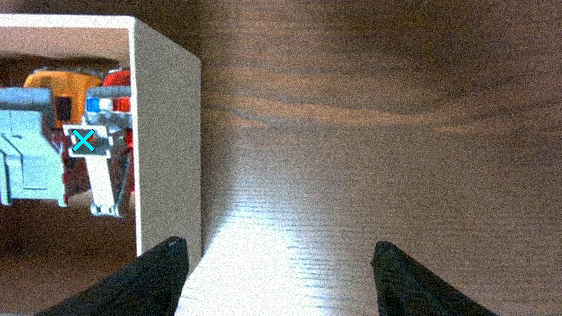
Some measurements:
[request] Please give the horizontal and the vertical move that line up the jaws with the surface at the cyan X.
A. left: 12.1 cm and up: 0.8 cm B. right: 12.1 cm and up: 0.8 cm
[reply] A.
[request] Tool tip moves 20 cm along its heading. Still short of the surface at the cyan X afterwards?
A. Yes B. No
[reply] B.
